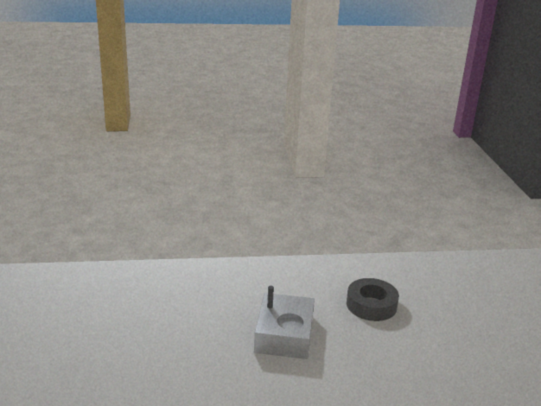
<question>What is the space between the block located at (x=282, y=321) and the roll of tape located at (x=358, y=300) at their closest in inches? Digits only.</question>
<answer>1.8</answer>
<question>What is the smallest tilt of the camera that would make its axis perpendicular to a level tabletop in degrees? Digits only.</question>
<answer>62</answer>
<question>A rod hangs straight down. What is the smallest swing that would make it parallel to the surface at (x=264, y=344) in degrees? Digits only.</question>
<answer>0</answer>
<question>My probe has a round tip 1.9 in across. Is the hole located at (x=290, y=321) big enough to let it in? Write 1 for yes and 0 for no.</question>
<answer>0</answer>
